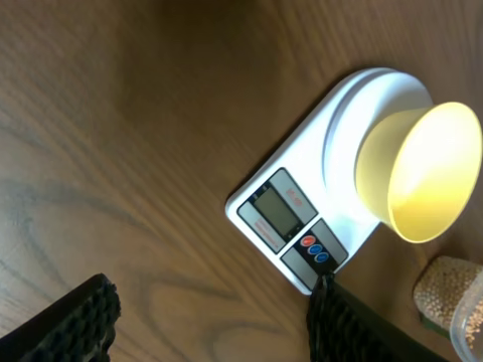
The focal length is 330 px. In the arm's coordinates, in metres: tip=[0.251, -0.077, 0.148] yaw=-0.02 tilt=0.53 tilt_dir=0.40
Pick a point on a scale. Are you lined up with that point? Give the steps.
Scale: at (297, 210)
Spot straight below the gripper: (109, 178)
Offset right in the image ≈ 0.154 m
Offset up in the image ≈ -0.040 m
Image right, in the arm's axes = (cos(yaw), sin(yaw)) = (cos(-0.02), sin(-0.02)) = (1.000, -0.020)
Image up, in the arm's axes = (-sin(yaw), cos(yaw)) = (0.020, 1.000)
Move = offset right × image right + offset up × image up = 0.154 × (1.000, -0.020) + (-0.040) × (0.020, 1.000) = (0.153, -0.043) m
Goal = tip + move = (0.251, -0.077) + (0.153, -0.043) = (0.404, -0.120) m
Length of the move = √(0.153² + (-0.043)²) = 0.159 m
Lined up (within 0.02 m)? 0.159 ≥ 0.02, so no
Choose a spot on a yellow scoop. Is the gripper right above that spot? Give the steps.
Yellow scoop: at (420, 154)
Spot straight below the gripper: (109, 178)
Offset right in the image ≈ 0.270 m
Offset up in the image ≈ 0.008 m
Image right, in the arm's axes = (cos(yaw), sin(yaw)) = (cos(-0.02), sin(-0.02)) = (1.000, -0.020)
Image up, in the arm's axes = (-sin(yaw), cos(yaw)) = (0.020, 1.000)
Move = offset right × image right + offset up × image up = 0.270 × (1.000, -0.020) + 0.008 × (0.020, 1.000) = (0.270, 0.003) m
Goal = tip + move = (0.251, -0.077) + (0.270, 0.003) = (0.521, -0.074) m
Length of the move = √(0.270² + 0.003²) = 0.270 m
Lined up (within 0.02 m)? 0.270 ≥ 0.02, so no
